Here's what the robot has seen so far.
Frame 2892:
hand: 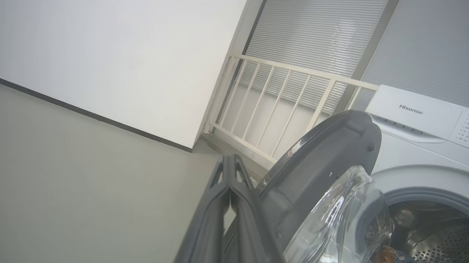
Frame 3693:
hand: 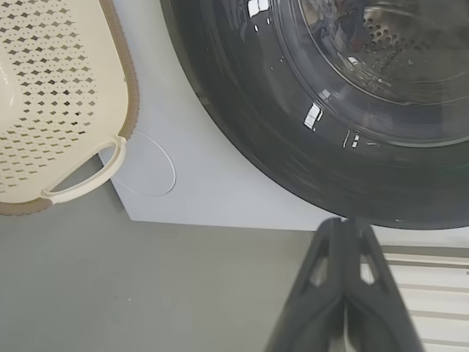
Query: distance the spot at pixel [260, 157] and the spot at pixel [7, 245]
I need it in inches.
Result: 11.4 inches
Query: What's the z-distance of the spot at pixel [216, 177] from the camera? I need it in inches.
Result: 21.8 inches
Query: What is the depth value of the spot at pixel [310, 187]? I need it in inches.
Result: 17.4 inches
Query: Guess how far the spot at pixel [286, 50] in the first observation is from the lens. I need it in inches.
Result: 56.9 inches
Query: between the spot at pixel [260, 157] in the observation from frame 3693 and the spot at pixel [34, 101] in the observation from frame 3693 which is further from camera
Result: The spot at pixel [34, 101] in the observation from frame 3693
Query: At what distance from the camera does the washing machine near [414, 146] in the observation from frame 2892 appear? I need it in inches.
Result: 16.4 inches
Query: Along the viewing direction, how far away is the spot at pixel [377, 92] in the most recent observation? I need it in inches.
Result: 16.8 inches
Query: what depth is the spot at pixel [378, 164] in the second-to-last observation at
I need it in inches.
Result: 17.9 inches
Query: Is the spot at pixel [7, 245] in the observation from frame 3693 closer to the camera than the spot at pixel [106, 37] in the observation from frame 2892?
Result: Yes
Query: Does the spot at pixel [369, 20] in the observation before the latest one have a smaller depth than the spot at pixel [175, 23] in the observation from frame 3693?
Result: No
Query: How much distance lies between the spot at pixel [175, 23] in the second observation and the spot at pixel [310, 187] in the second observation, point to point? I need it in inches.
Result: 8.2 inches
